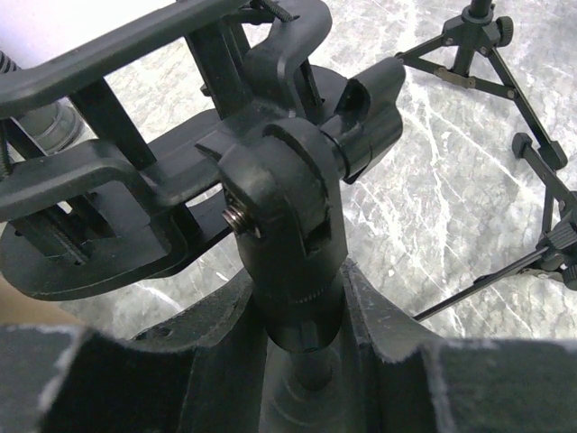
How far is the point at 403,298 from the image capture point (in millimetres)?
252

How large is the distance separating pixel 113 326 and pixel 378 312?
23.5cm

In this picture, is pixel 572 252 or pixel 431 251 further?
pixel 431 251

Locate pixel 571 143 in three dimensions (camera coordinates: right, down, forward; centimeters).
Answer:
(22.8, -5.9, 29.3)

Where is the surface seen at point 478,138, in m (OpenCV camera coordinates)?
(0.157, -0.064, 0.308)

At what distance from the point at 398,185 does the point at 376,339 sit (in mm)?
239

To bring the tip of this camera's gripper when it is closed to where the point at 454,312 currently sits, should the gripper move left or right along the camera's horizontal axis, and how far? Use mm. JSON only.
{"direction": "right", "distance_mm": 100}

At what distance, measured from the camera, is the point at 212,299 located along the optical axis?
101 millimetres

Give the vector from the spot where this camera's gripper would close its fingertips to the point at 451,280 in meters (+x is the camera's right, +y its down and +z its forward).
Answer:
(0.102, 0.025, 0.104)

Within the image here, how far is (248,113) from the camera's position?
0.310ft

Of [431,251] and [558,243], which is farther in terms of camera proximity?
[431,251]

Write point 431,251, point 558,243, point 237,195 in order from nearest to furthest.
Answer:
point 237,195, point 558,243, point 431,251

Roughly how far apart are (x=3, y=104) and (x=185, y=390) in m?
0.061

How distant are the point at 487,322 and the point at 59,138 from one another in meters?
0.372

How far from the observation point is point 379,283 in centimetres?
26.0

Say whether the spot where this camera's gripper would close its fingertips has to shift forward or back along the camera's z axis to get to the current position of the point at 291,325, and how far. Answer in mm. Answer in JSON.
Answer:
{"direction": "back", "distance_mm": 42}

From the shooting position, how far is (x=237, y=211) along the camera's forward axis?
0.263 feet

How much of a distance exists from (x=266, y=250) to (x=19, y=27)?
1.227 ft

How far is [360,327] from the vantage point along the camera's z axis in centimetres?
8.0

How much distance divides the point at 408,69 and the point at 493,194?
0.150 meters

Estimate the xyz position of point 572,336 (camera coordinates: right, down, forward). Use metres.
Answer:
(0.176, 0.075, 0.224)

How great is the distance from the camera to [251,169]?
2.99 inches

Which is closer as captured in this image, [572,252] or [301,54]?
[301,54]

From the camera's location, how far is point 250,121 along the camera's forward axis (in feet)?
0.302

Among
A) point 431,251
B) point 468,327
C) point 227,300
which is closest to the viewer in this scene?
point 227,300

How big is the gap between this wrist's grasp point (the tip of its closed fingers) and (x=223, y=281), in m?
0.141

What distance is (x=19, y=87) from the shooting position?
7.4cm
